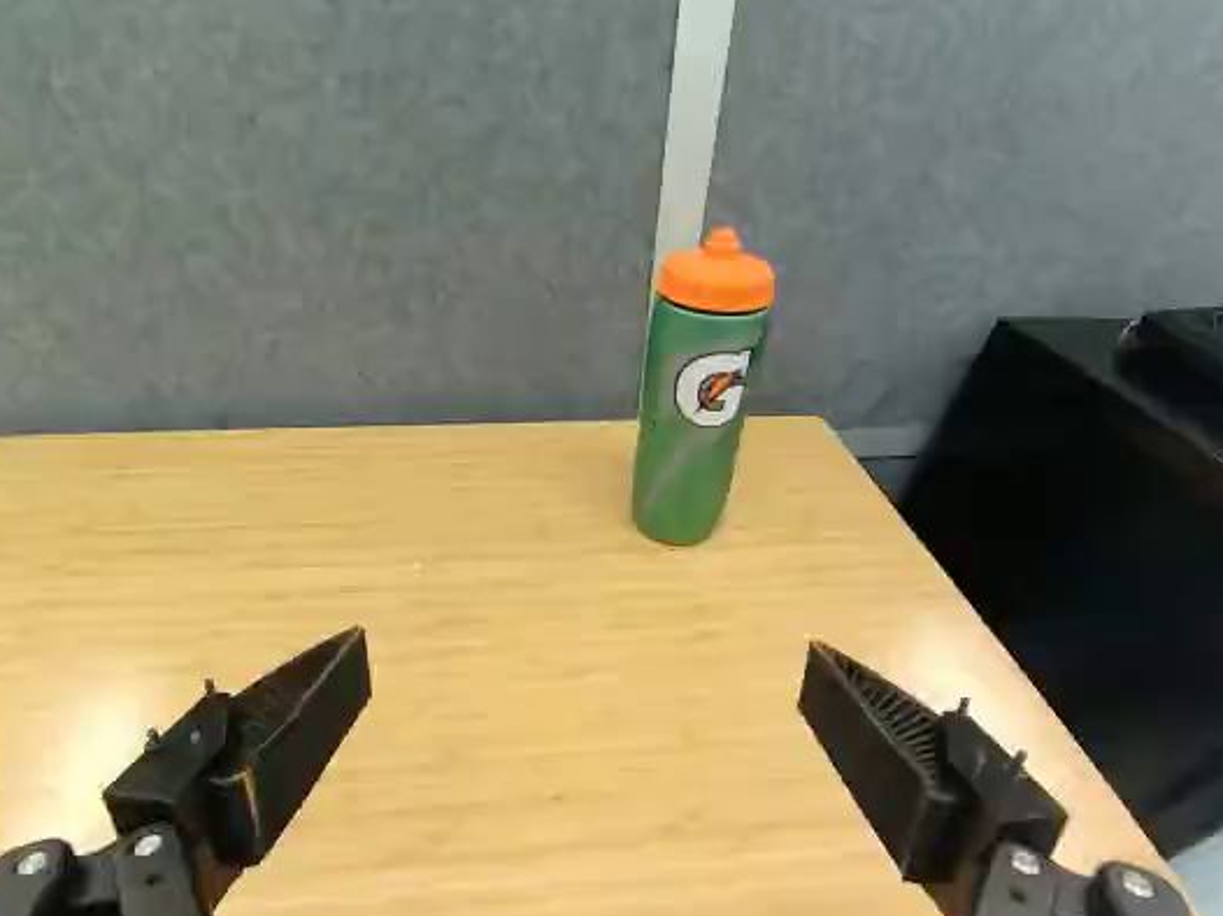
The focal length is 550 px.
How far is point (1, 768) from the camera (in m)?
0.294
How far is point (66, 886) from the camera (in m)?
0.097
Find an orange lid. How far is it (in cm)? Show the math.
Pixel: (714, 280)
Opposite edges: (661, 270), (770, 270)
Size in the image = 770 - 661 = 109 px
Physical size ≈ 6.3 cm
Depth = focal length · physical size / size in the image = 550 · 6.3 / 109 = 31.8 cm
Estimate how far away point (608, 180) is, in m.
0.462
